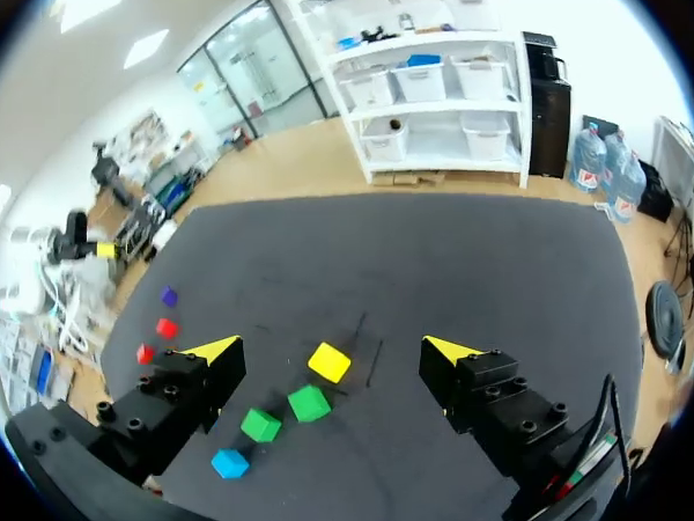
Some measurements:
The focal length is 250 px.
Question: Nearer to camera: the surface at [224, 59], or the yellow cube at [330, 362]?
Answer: The yellow cube at [330, 362]

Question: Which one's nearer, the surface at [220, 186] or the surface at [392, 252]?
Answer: The surface at [392, 252]

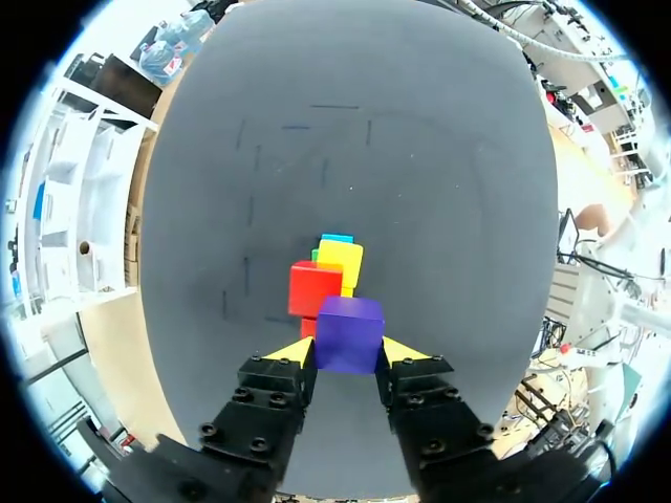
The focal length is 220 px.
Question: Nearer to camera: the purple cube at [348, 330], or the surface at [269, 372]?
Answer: The surface at [269, 372]

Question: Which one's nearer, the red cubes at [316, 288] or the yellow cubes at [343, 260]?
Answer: The red cubes

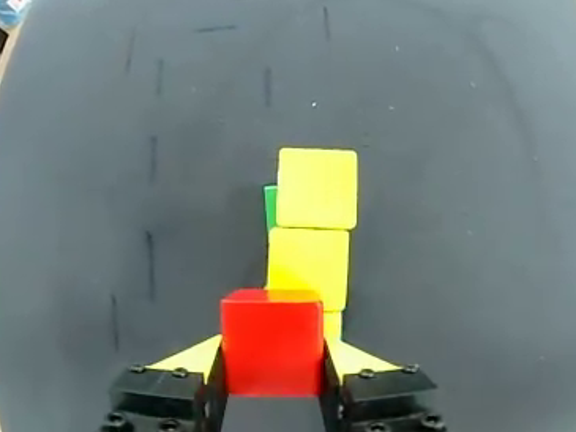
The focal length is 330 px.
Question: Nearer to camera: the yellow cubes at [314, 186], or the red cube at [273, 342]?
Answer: The red cube

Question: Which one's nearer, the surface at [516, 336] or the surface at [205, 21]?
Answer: The surface at [516, 336]

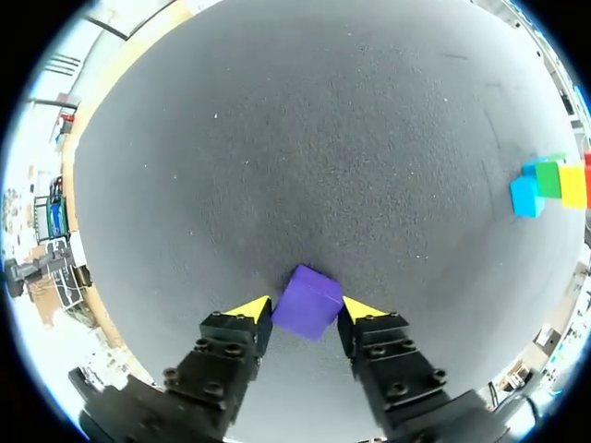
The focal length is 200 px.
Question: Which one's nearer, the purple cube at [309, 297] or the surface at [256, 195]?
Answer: The purple cube at [309, 297]

